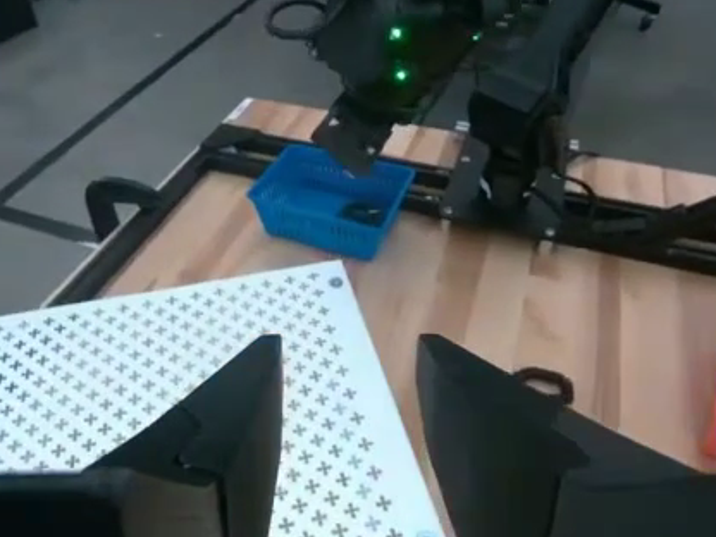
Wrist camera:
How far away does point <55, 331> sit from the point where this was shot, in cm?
34.0 centimetres

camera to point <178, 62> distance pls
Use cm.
300.9 centimetres

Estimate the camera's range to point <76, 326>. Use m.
0.343 metres

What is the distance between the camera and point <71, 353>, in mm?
327 millimetres

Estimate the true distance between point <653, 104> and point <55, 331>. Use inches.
112.3 inches

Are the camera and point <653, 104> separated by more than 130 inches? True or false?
False

